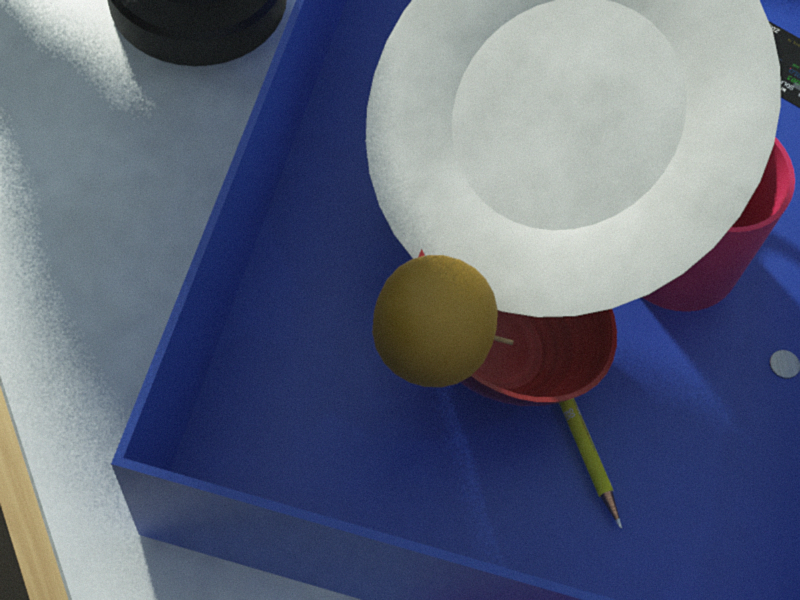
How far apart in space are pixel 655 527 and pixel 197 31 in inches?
16.70

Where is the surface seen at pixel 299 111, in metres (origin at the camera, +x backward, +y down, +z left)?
(-0.822, -0.122, 0.065)

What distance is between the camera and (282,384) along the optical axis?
29.73 inches

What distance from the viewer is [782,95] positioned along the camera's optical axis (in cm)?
87.7

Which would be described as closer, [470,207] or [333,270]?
[470,207]

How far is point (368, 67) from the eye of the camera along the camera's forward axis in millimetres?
863

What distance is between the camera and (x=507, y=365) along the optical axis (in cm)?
74.9

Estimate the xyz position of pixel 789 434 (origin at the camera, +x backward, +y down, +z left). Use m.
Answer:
(-0.764, 0.081, -0.234)

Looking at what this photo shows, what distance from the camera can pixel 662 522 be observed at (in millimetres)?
734

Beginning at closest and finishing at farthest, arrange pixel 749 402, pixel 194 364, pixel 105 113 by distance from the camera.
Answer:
pixel 194 364 → pixel 749 402 → pixel 105 113

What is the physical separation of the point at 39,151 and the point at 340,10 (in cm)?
22.4

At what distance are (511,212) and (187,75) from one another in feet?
0.88

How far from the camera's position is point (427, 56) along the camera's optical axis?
2.448 ft

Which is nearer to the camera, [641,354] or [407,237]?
[407,237]

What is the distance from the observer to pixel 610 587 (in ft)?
2.34

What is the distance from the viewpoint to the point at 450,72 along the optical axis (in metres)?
0.74

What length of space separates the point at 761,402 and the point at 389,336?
268 mm
